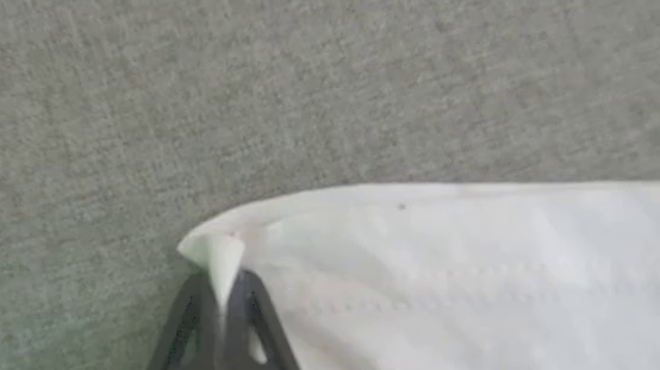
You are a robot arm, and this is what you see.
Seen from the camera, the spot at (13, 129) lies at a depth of 9.0cm.
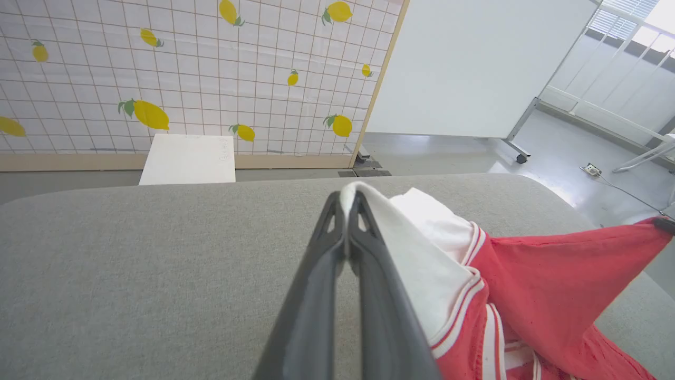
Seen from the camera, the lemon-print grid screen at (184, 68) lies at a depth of 67.6cm.
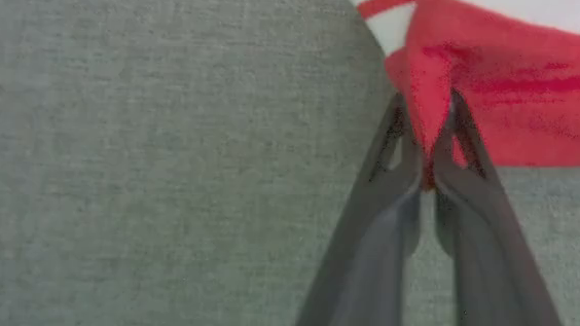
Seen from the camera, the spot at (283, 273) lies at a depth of 13.4cm.
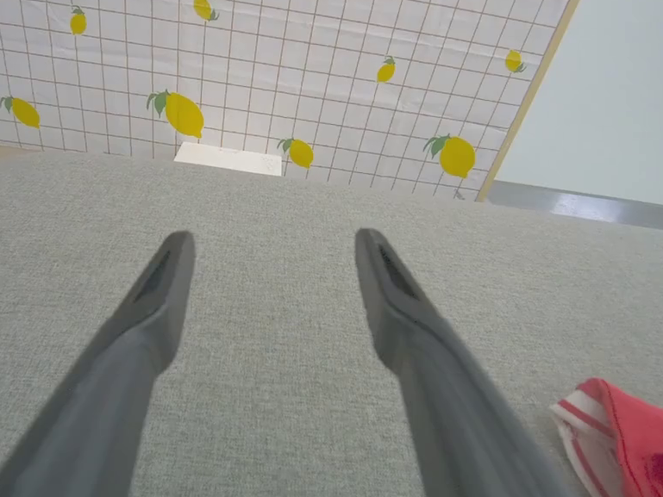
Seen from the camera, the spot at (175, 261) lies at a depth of 9.4cm.
